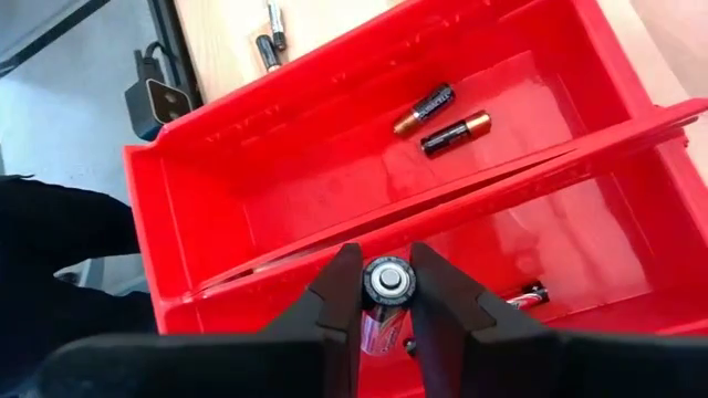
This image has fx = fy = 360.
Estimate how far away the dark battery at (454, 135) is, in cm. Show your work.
Actual size ≈ 4.9 cm
Edge pixels: (424, 150), (491, 118)
Apparent size = √((491 − 424)² + (150 − 118)²) = 74 px
Depth = focal length × actual size / apparent size = 360 × 4.9 / 74 = 23.8 cm
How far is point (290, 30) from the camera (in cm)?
31.8
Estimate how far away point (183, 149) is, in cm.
23.8
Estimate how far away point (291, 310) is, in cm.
6.4
